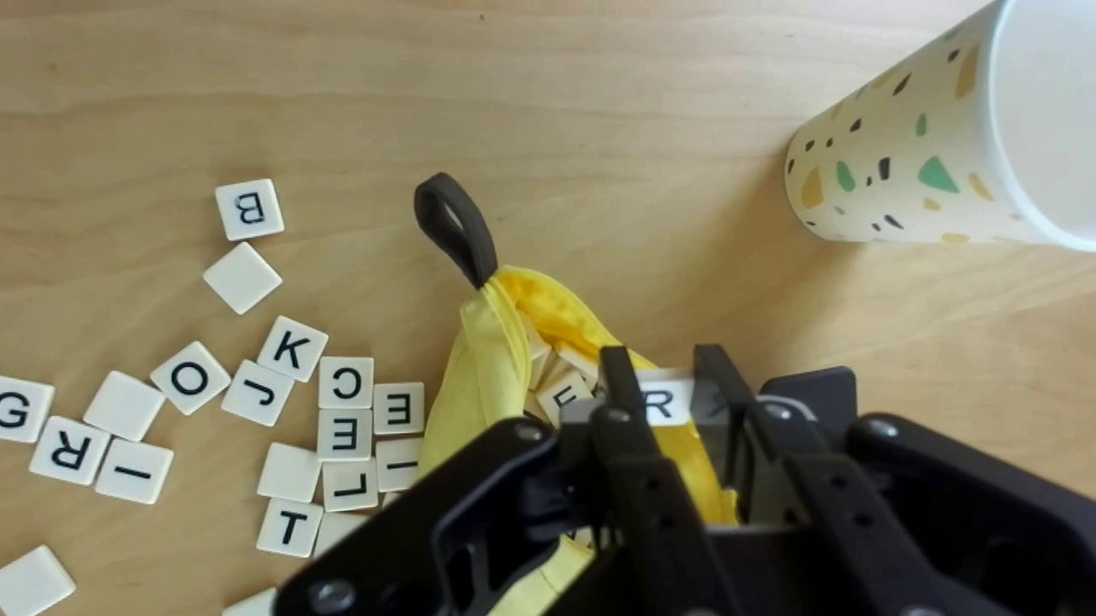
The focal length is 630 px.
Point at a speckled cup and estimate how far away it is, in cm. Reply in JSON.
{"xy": [916, 155], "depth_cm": 20.2}
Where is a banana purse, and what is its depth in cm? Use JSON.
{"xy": [476, 367], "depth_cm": 20.5}
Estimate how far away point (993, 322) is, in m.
0.315
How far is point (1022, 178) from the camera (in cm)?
18.2
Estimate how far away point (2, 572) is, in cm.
20.6
